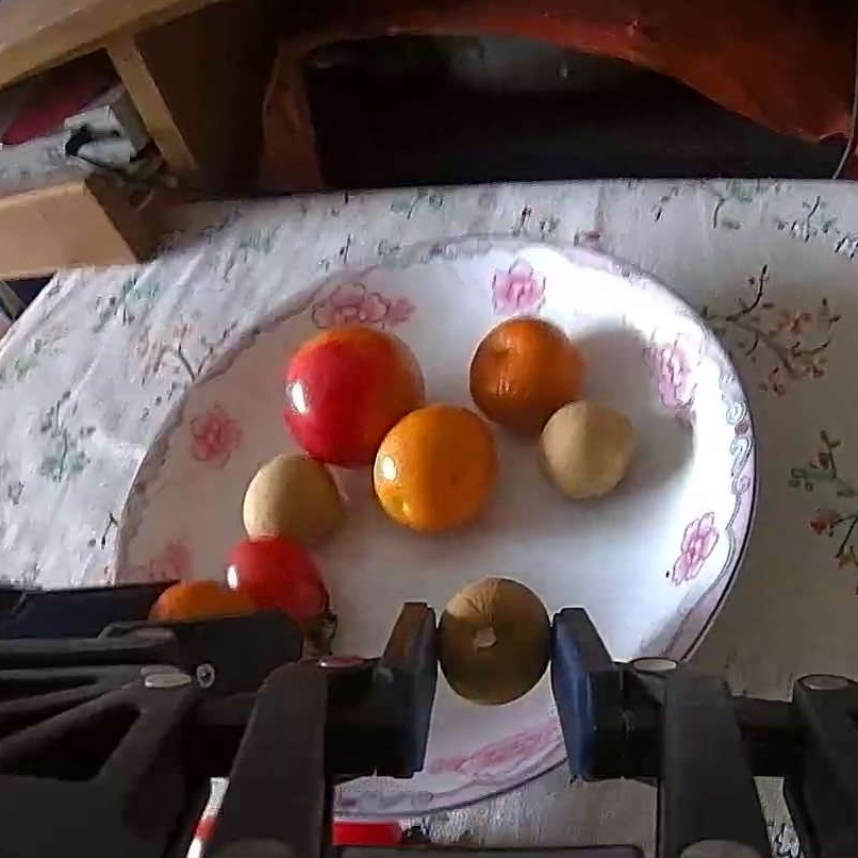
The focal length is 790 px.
- In Hebrew reading order, which of the small tan round fruit seen at (493, 626) or the small brownish round fruit seen at (293, 497) would be read first?
(a) the small tan round fruit
(b) the small brownish round fruit
- a
- Suppose the orange seen at (434, 467) gets carried past the small brownish round fruit seen at (293, 497) to its far side. Would it go left or right across the image?
(a) right
(b) left
- b
- Which half of the picture (left or right) would you mask so that the part of the white floral plate seen at (647, 559) stays visible?
(a) right
(b) left
- b
